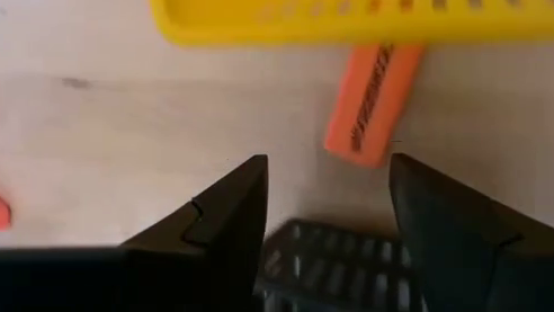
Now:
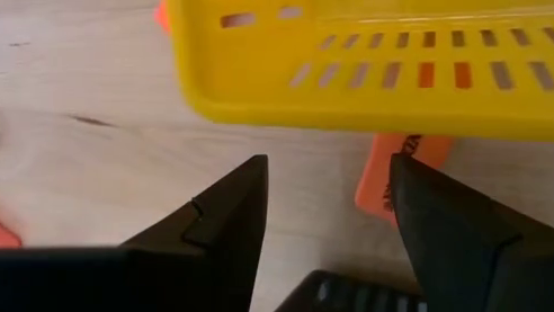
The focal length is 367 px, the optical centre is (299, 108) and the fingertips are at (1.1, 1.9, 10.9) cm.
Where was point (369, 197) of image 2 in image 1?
[338, 140]
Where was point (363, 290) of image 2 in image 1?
[335, 232]
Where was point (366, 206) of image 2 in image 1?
[335, 149]
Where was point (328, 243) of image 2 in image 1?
[303, 192]
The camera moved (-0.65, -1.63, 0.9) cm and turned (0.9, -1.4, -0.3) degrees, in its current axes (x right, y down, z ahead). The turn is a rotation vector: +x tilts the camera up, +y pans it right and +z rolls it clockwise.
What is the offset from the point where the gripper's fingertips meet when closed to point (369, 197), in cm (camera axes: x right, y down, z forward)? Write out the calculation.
Match in image 1: (338, 140)
Lens distortion: small
Corrected for the turn = (338, 140) rotated by (-0.9, 1.4, 0.3) degrees = (347, 146)
Shift in y = 146 - 197 = -51 px
Pixels from centre = 146 - 108 = 38 px
Depth = (focal length · move down - pixels from centre · move ahead) / shift = (367 · (-1.63) - 38 · 0.9) / (-51) = (-598.21 - 34.2) / (-51) = -632.41 / (-51) = 12.4 cm
Right of the camera = (x - centre x) · depth / focal length = (369 - 299) · 12.4 / 367 = 2.4 cm
Down from the camera = (y - centre y) · depth / focal length = (197 - 108) · 12.4 / 367 = 3.0 cm
From the fingertips = (right, down, depth) - fingertips = (2.4, 3.0, 12.4) - (1.1, 1.9, 10.9) = (1.3, 1.1, 1.5) cm
Between the fingers? maybe
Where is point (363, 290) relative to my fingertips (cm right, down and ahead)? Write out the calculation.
Match in image 1: (335, 232)
Lens distortion: small
Corrected for the turn = (335, 232) rotated by (-0.9, 1.4, 0.3) degrees = (344, 239)
Shift in y = 239 - 290 = -51 px
Pixels from centre = 239 - 108 = 131 px
Depth = (focal length · move down - pixels from centre · move ahead) / shift = (367 · (-1.63) - 131 · 0.9) / (-51) = (-598.21 - 117.9) / (-51) = -716.11 / (-51) = 14.0 cm
Right of the camera = (x - centre x) · depth / focal length = (363 - 299) · 14.0 / 367 = 2.4 cm
Down from the camera = (y - centre y) · depth / focal length = (290 - 108) · 14.0 / 367 = 6.9 cm
From the fingertips = (right, down, depth) - fingertips = (2.4, 6.9, 14.0) - (1.1, 1.9, 10.9) = (1.3, 5.0, 3.1) cm
Between the fingers? no
